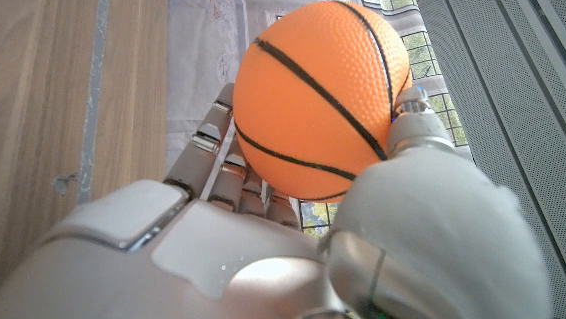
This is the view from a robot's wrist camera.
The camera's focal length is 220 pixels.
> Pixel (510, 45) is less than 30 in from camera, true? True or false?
False.
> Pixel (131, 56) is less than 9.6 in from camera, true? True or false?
False.
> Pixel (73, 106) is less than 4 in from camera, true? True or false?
False.
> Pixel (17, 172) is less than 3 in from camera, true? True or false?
False.
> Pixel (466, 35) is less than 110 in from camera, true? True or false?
True.
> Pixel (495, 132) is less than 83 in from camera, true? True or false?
True.
